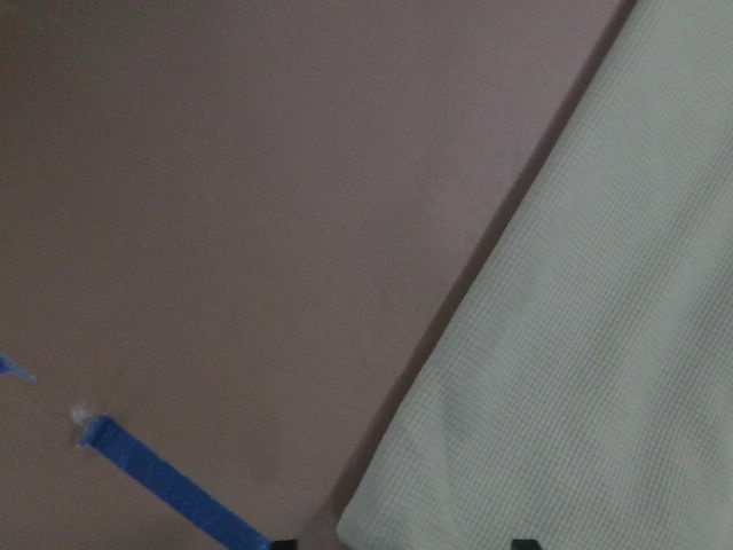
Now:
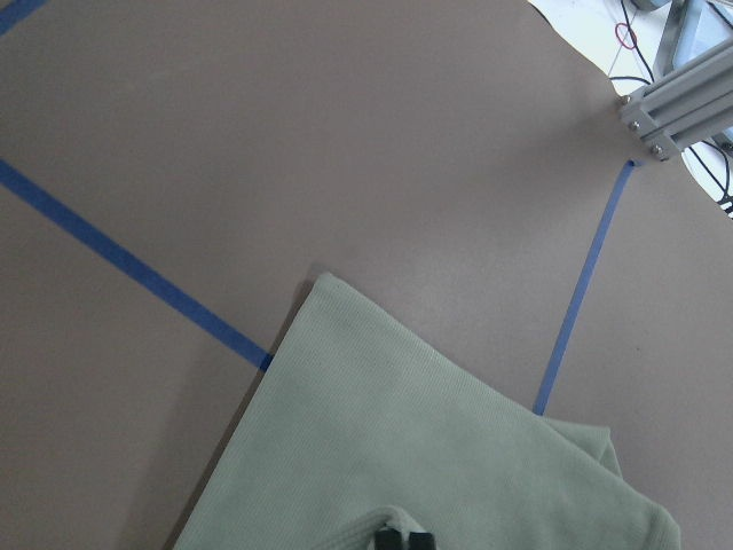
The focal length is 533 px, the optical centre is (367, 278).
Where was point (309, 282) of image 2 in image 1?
out of view
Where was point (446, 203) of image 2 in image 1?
out of view
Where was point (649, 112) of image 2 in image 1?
out of view
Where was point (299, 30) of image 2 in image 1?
out of view
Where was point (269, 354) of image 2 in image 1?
out of view
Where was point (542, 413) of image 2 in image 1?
out of view
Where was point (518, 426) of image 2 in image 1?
out of view
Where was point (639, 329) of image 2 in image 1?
out of view
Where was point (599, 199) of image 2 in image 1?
out of view
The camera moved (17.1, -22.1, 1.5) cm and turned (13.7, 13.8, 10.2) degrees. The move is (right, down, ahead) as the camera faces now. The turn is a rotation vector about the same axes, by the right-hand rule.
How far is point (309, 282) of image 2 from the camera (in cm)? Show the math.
Match in image 1: out of view, so can't triangulate
Depth by eye ≈ 31.9 cm
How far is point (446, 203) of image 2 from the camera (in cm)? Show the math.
Match in image 1: out of view, so can't triangulate
Depth by eye ≈ 38.3 cm
